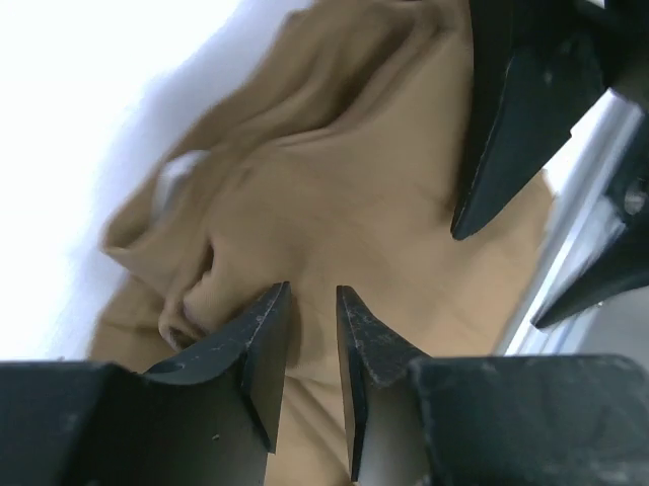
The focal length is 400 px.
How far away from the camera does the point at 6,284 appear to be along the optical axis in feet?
0.492

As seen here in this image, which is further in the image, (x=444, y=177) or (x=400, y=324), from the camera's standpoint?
(x=400, y=324)

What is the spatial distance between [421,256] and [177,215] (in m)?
0.124

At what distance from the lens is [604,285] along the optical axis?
121 millimetres

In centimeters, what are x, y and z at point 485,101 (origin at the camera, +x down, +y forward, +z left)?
(-5.0, 13.4, -5.4)

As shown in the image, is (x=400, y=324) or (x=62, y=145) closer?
(x=62, y=145)

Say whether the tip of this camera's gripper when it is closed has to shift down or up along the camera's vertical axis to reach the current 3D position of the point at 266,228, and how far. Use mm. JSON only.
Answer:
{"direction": "up", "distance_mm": 25}

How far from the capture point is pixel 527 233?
23.6 centimetres

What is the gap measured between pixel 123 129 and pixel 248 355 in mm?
124

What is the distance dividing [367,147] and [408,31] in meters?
0.052

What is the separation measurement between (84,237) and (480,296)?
0.685ft

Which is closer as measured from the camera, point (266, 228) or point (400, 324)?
point (266, 228)

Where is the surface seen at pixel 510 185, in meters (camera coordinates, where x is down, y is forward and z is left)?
(-0.026, 0.161, -0.075)

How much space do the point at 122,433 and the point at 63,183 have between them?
148mm

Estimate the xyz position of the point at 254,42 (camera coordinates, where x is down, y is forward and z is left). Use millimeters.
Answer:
(-94, 180, 33)

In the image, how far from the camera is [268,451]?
10.8cm

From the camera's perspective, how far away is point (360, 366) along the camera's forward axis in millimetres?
77

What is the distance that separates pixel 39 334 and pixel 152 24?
5.25 inches

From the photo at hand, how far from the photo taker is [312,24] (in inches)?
6.83

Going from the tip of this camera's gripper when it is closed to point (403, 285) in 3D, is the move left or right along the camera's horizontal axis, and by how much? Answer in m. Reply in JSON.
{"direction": "right", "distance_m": 0.047}

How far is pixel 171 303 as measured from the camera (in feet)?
0.534

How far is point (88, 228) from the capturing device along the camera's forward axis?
0.160 meters

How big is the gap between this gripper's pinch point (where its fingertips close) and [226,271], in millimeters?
42

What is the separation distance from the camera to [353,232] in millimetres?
165

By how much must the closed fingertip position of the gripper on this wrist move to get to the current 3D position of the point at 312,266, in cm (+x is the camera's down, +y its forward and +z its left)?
(-0.9, 1.7, 0.0)
